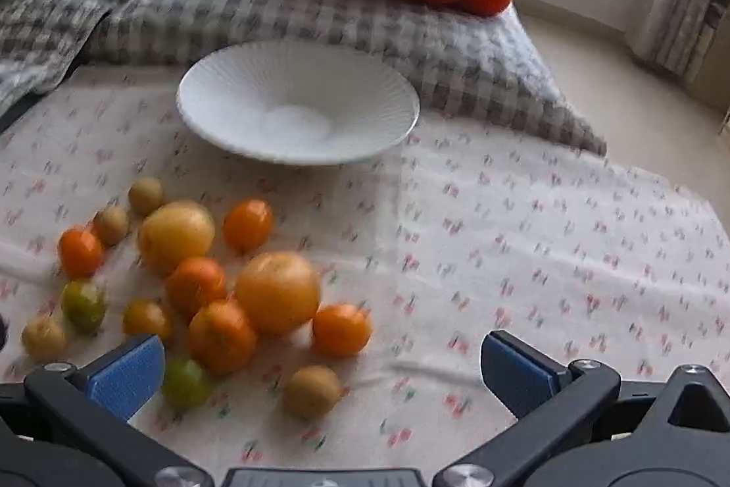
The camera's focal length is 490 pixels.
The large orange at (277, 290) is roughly 0.047 m across.
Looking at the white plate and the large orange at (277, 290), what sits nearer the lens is the large orange.
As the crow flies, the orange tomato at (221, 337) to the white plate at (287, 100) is 0.283 m.
